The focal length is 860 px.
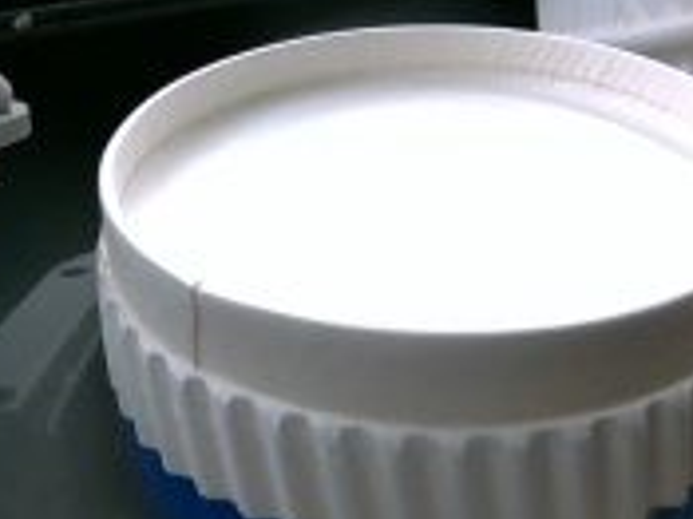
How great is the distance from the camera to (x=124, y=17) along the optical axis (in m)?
1.219

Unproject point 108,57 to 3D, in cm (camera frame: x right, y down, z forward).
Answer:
(-33.5, -28.6, 121.2)

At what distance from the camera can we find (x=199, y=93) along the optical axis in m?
0.089

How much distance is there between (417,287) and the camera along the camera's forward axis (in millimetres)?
62

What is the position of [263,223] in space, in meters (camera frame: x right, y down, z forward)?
(-0.007, -0.003, 0.070)

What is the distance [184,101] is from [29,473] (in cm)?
3.9

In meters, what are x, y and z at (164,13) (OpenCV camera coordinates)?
(-0.264, -0.357, 1.247)

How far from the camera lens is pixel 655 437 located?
0.207 ft

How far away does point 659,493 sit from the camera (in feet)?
0.212

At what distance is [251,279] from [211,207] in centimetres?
1.2

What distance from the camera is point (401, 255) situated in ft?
0.215

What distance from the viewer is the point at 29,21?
115.2 cm

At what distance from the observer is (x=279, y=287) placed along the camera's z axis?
2.41 inches

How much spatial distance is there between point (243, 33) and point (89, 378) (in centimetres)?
129.0

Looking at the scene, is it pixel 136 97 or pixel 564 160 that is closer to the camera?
pixel 564 160

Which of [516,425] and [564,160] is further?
[564,160]

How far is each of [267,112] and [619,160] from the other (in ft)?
0.117

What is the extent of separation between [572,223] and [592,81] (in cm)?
2.9

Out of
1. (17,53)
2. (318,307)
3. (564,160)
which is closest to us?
(318,307)

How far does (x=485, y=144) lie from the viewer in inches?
3.27

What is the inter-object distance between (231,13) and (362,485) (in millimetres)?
1307

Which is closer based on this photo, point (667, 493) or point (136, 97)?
point (667, 493)

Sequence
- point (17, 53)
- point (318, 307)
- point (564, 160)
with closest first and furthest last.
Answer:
point (318, 307) < point (564, 160) < point (17, 53)
